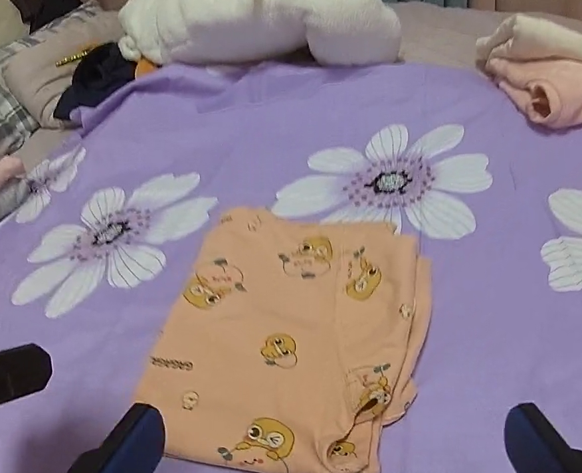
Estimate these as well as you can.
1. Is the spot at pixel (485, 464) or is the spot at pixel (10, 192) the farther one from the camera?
The spot at pixel (10, 192)
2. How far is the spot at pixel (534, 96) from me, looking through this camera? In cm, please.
About 46.5 cm
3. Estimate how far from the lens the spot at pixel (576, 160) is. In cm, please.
About 42.3 cm
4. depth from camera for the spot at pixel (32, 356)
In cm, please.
About 13.0 cm
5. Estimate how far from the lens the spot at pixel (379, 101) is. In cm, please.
About 57.2 cm
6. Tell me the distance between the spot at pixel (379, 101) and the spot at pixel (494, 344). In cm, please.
About 41.1 cm
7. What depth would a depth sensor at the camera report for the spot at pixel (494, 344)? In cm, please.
About 27.3 cm
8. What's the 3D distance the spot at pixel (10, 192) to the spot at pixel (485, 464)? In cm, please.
About 74.8 cm
